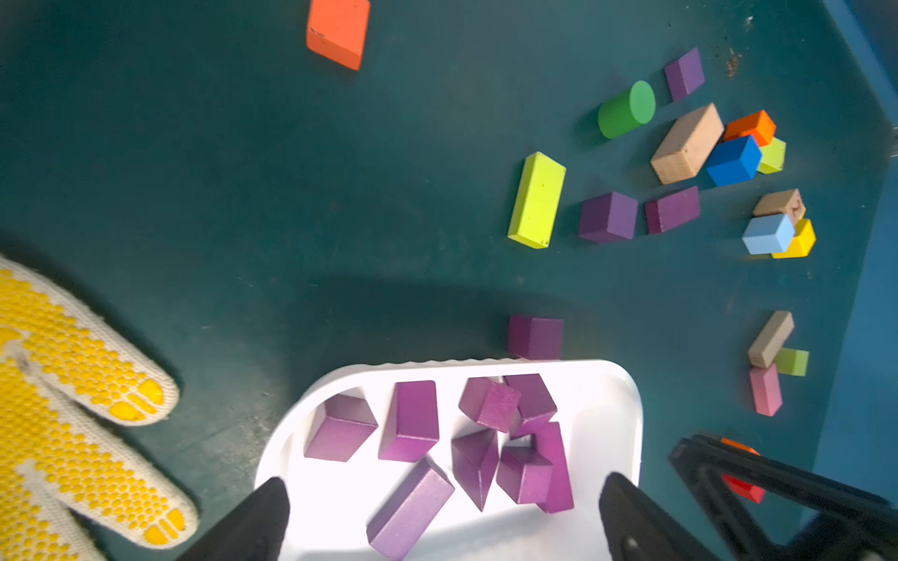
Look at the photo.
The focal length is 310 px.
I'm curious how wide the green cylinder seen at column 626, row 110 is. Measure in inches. 1.1 inches
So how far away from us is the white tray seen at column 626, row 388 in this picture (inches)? 8.6 inches
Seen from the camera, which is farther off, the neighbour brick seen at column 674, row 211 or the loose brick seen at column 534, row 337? the neighbour brick
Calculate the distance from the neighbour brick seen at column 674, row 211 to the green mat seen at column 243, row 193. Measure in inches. 13.8 inches
